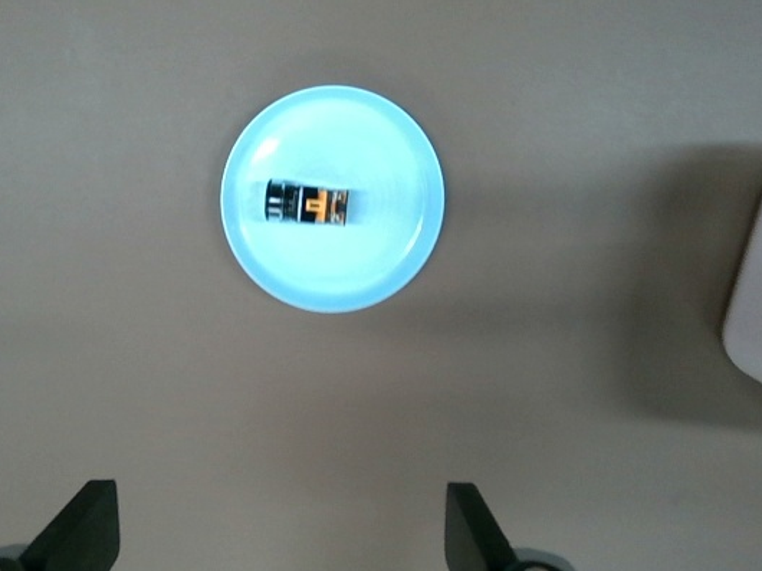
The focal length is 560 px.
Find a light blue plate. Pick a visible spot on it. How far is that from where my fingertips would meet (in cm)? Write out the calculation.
Where the fingertips would meet: pixel (281, 513), depth: about 16.4 cm
Light blue plate: pixel (329, 137), depth: about 45.9 cm
Forward = object depth - fingertip depth = 45.9 - 16.4 = 29.5 cm
Right of the fingertips: about 2.1 cm
Down from the fingertips: about -19.8 cm
Total distance = sqrt(forward^2 + right^2 + down^2) = sqrt(29.5^2 + 2.1^2 + (-19.8)^2) = 35.6 cm
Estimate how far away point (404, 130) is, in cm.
45.2
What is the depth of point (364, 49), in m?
0.45
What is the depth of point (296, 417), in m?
0.53
